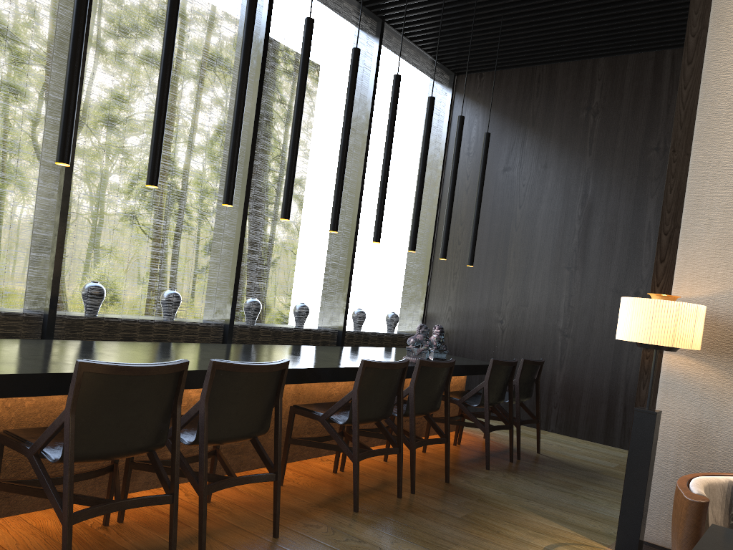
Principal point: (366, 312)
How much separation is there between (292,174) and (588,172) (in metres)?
3.86

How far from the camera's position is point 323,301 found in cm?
661

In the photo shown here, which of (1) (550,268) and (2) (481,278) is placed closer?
(1) (550,268)

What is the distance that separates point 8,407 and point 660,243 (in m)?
3.22

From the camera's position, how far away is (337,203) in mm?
4349

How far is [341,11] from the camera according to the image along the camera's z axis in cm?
596

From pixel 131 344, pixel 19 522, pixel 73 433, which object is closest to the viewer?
pixel 73 433

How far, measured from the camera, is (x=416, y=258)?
773 cm

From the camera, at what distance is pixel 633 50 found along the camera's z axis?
6.38 metres

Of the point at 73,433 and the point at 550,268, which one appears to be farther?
the point at 550,268

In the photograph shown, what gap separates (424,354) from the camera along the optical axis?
4.96 metres

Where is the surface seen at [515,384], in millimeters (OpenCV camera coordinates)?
(1228, 598, 5239)

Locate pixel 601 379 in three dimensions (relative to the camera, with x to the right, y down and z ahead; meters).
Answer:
(2.37, 0.68, 6.38)

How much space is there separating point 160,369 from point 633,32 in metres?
5.67

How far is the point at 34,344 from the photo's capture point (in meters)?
3.27

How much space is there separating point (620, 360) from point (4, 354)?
5.40 metres

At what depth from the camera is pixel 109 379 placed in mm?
2241

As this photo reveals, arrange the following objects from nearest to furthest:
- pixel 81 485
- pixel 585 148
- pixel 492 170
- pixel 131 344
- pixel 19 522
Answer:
pixel 19 522 < pixel 81 485 < pixel 131 344 < pixel 585 148 < pixel 492 170

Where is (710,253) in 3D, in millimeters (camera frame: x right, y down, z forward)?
(1724, -298, 3177)

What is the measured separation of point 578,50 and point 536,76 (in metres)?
0.58

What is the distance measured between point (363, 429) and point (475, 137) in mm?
4438

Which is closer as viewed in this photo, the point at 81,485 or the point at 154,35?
the point at 81,485

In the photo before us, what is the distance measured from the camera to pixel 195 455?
3.09 m
